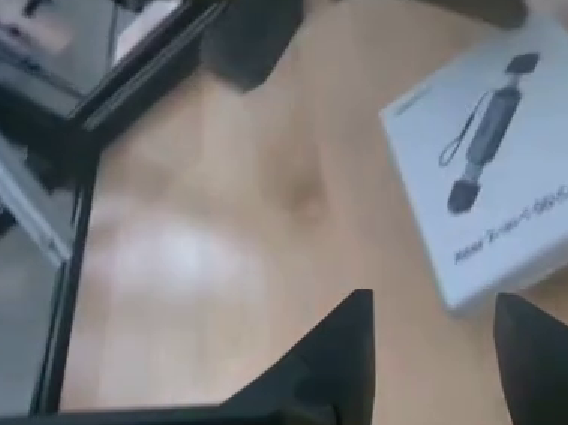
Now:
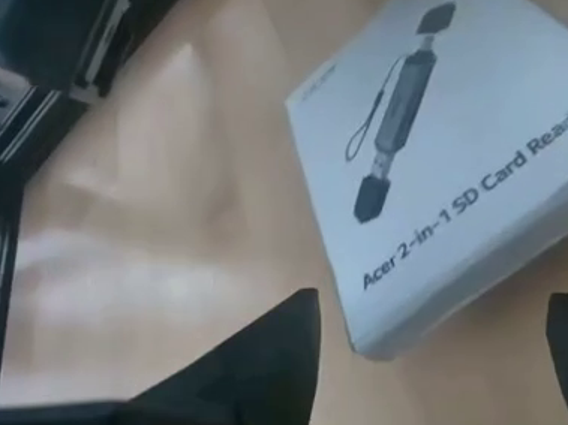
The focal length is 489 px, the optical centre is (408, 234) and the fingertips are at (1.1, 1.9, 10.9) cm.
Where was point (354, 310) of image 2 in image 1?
[445, 278]
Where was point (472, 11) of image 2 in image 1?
[553, 62]
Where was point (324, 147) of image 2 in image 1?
[419, 153]
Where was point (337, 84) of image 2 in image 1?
[430, 105]
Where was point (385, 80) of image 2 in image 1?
[476, 106]
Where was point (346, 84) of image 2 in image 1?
[438, 105]
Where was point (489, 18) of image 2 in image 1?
[567, 70]
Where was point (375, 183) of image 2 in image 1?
[466, 185]
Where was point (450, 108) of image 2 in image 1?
[534, 134]
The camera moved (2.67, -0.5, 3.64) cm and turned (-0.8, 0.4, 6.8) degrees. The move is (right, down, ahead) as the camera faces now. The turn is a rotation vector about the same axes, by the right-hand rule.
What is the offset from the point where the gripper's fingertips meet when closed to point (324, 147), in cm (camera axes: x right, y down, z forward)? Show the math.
Match in image 1: (419, 153)
Lens distortion: small
Without the rotation = (419, 153) rotated by (0.8, -0.4, -6.8) degrees = (406, 145)
Shift in x = 406 - 324 = 82 px
Pixels from centre = 406 - 408 = -2 px
Depth = (focal length * move right - pixels from centre * move ahead) / shift = (489 * 2.67 - (-2) * 3.64) / 82 = (1305.63 - (-7.28)) / 82 = 1312.91 / 82 = 16.0 cm
Right of the camera = (x - centre x) * depth / focal length = (324 - 408) * 16.0 / 489 = -2.7 cm
Down from the camera = (y - centre y) * depth / focal length = (147 - 234) * 16.0 / 489 = -2.8 cm
Offset = (right, down, depth) - fingertips = (-2.7, -2.8, 16.0) - (1.1, 1.9, 10.9) = (-3.8, -4.7, 5.1) cm
Is that point where the fingertips would close? no
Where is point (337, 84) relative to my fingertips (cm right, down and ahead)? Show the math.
Match in image 1: (430, 105)
Lens distortion: small
Without the rotation = (430, 105) rotated by (0.8, -0.4, -6.8) degrees = (411, 96)
Shift in x = 411 - 337 = 74 px
Pixels from centre = 411 - 408 = 3 px
Depth = (focal length * move right - pixels from centre * move ahead) / shift = (489 * 2.67 - 3 * 3.64) / 74 = (1305.63 - 10.92) / 74 = 1294.71 / 74 = 17.5 cm
Right of the camera = (x - centre x) * depth / focal length = (337 - 408) * 17.5 / 489 = -2.5 cm
Down from the camera = (y - centre y) * depth / focal length = (84 - 234) * 17.5 / 489 = -5.4 cm
Offset = (right, down, depth) - fingertips = (-2.5, -5.4, 17.5) - (1.1, 1.9, 10.9) = (-3.6, -7.3, 6.6) cm
Is that point where the fingertips would close? no
